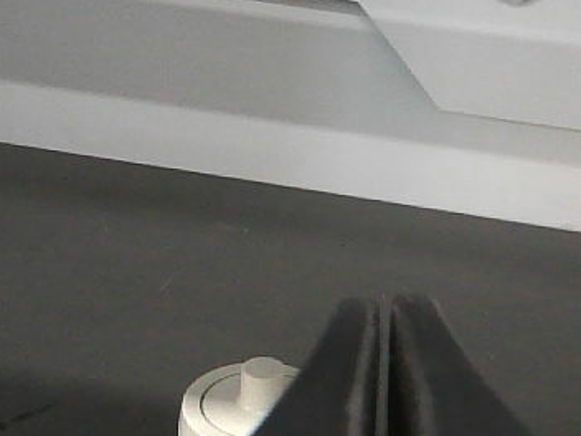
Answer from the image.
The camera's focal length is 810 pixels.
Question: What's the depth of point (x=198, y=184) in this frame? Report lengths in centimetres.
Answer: approx. 98.1 centimetres

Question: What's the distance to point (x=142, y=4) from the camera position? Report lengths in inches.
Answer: approx. 37.5 inches

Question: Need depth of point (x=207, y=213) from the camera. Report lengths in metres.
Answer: approx. 0.899 metres

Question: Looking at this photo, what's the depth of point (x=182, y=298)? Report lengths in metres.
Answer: approx. 0.719 metres

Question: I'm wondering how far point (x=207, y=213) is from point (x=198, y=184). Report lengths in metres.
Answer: approx. 0.092 metres

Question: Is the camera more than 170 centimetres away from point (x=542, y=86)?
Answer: nope

